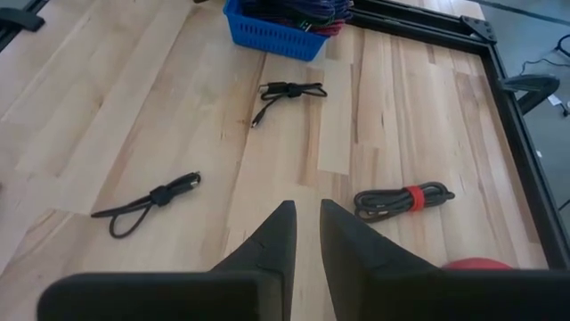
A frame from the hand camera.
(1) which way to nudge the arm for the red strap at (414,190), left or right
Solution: I'm going with right.
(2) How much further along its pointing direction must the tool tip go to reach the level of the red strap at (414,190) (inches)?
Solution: The red strap at (414,190) is 8.3 inches ahead.
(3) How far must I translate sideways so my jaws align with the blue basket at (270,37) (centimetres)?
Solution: 3.0 centimetres to the left to line up with the blue basket at (270,37).
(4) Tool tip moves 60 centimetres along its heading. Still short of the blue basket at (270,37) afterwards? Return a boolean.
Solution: False
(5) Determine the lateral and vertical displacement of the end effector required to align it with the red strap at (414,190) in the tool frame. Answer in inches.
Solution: The sideways and vertical offset from the gripper's axis to the red strap at (414,190) is 5.7 inches to the right and 3.7 inches down.
